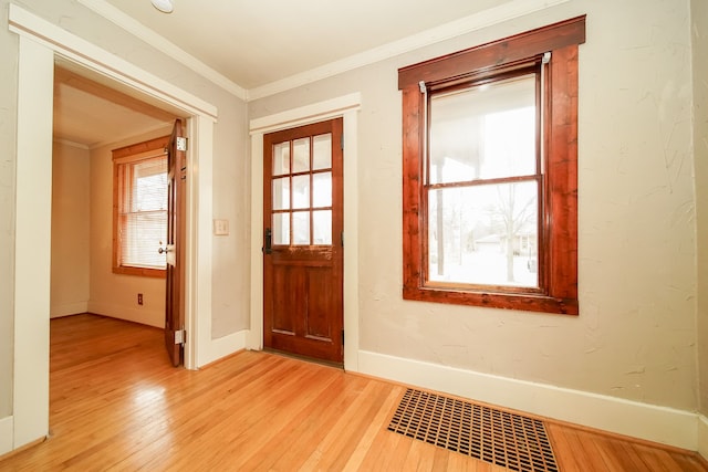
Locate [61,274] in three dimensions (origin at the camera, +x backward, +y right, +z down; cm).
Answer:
(-395, -417, 55)

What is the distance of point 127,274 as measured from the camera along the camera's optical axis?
3.77 metres

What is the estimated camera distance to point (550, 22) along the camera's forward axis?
1662mm

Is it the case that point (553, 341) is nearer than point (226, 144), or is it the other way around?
point (553, 341)

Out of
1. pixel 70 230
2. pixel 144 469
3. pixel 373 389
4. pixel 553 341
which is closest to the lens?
pixel 144 469

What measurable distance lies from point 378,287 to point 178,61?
7.67ft

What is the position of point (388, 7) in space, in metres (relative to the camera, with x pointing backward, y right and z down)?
(-1.76, 0.22, -1.45)

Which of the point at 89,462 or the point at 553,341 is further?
the point at 553,341

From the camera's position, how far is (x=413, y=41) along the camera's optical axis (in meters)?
2.02

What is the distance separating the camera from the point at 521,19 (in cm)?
173

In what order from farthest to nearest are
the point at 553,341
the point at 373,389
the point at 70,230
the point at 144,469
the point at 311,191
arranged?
1. the point at 70,230
2. the point at 311,191
3. the point at 373,389
4. the point at 553,341
5. the point at 144,469

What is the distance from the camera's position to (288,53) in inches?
86.0

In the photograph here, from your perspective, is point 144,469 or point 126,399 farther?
point 126,399

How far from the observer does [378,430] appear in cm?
153

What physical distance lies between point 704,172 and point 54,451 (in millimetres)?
3456

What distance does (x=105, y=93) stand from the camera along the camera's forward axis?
2.64 metres

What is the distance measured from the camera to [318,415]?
5.49 ft

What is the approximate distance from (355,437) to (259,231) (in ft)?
6.08

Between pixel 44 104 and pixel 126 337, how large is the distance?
101 inches

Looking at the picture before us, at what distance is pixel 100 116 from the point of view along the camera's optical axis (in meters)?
3.21

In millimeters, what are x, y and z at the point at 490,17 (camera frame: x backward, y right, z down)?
(-1786, 882, -1414)

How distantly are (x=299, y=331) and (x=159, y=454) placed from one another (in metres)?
1.21

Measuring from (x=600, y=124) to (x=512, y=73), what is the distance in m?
0.61
